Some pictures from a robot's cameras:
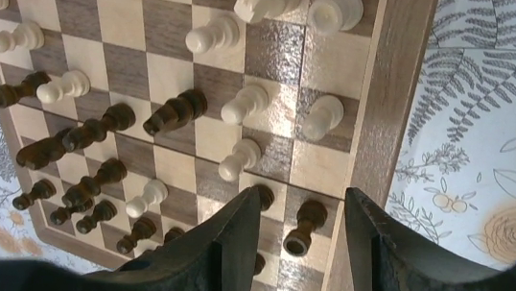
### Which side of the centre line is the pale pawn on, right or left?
Left

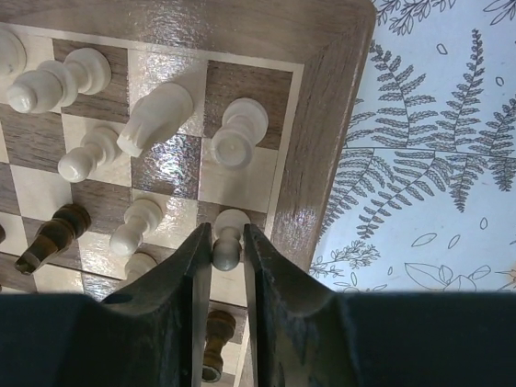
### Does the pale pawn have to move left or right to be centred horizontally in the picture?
Right

